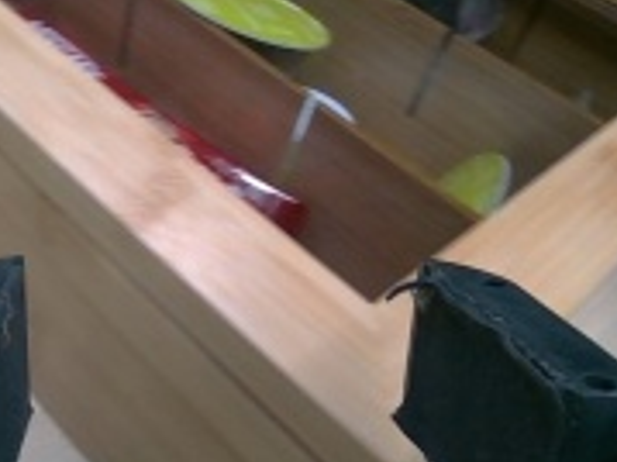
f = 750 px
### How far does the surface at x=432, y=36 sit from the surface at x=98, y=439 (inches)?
6.3 in

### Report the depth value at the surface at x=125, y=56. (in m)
0.236 m

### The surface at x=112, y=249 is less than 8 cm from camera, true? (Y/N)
N

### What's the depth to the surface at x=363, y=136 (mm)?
194 mm

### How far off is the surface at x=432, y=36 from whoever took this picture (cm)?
25.1 cm

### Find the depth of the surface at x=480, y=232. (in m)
0.157 m

